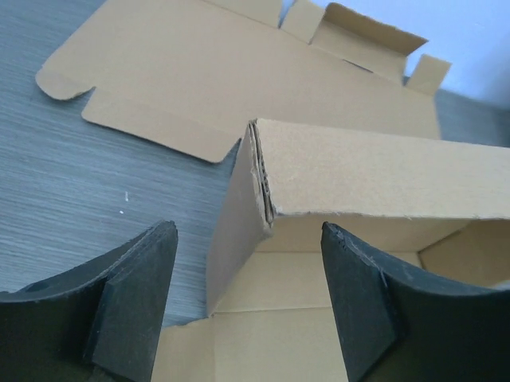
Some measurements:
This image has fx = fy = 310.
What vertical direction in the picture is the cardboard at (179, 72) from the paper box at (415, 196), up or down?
up
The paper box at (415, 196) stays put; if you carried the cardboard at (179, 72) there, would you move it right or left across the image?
right
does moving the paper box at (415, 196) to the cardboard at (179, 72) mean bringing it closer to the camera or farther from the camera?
farther
